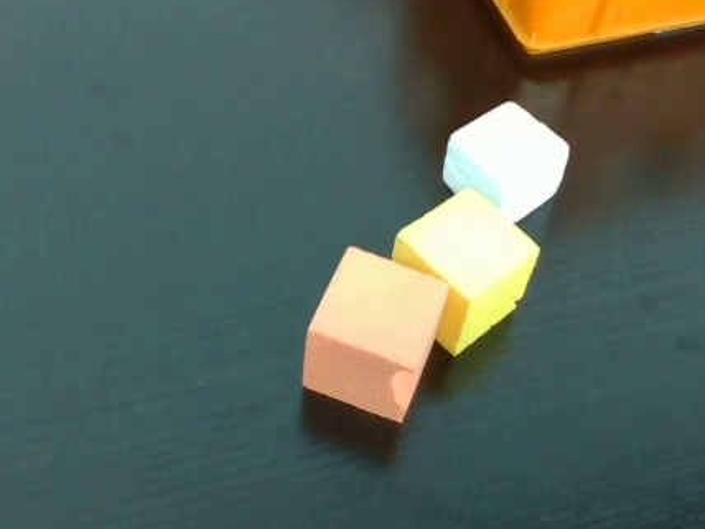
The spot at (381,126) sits 43 centimetres from the camera.
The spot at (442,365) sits 36 centimetres from the camera.
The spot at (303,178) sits 41 centimetres from the camera.
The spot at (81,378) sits 34 centimetres from the camera.
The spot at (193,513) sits 32 centimetres from the camera.
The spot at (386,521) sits 32 centimetres from the camera.
